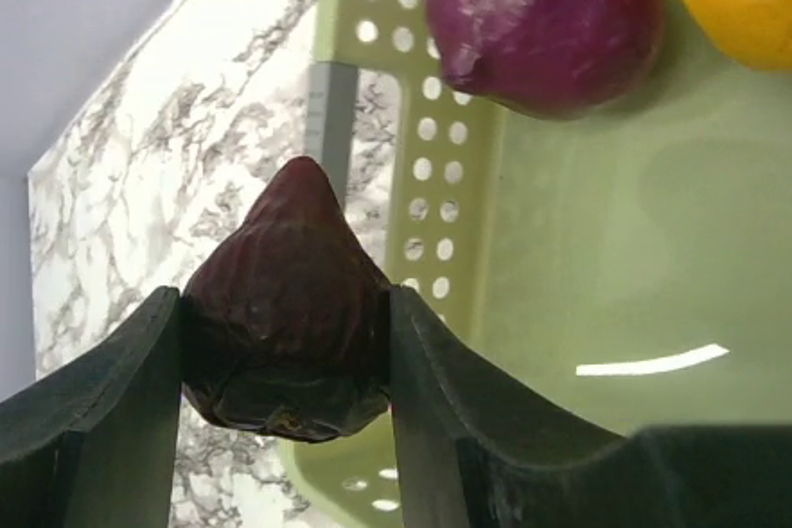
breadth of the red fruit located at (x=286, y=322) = 3.9 cm.
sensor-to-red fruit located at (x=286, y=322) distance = 12.8 cm.
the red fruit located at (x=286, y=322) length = 5.9 cm.
